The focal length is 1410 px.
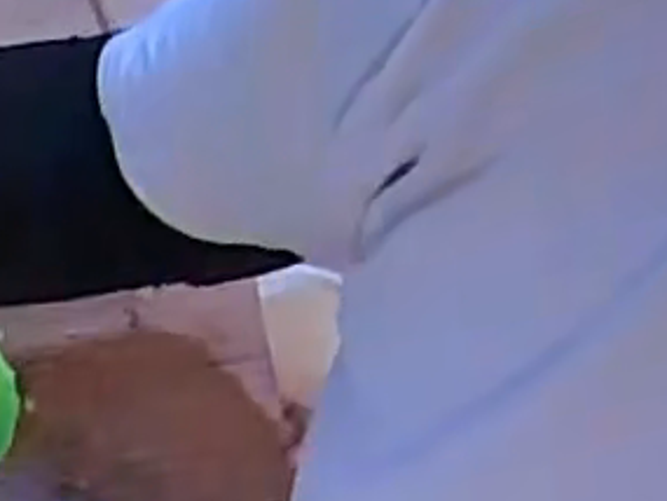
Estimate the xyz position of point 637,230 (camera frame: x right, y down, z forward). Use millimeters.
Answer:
(51, -3, 244)

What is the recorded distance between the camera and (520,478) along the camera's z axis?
0.882ft

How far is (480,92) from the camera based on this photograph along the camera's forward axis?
0.254 metres

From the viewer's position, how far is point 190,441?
1.631ft

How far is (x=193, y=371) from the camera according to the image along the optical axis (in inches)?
20.08

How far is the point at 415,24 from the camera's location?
0.261 m

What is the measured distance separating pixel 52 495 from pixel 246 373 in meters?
0.082

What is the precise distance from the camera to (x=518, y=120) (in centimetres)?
25.1

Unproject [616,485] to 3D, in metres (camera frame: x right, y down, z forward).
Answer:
(0.050, 0.041, 0.258)

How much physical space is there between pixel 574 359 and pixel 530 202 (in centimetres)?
2.9

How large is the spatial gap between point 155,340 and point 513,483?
0.861 feet

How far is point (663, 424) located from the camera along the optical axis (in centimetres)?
25.0

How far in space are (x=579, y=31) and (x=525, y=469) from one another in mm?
82

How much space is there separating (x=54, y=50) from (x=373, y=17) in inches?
7.50

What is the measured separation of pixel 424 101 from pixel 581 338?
0.167 ft

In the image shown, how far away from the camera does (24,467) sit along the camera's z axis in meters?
0.480

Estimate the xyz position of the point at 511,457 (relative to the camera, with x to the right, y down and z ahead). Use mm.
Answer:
(33, 38, 269)

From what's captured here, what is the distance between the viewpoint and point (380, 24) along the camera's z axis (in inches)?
10.68
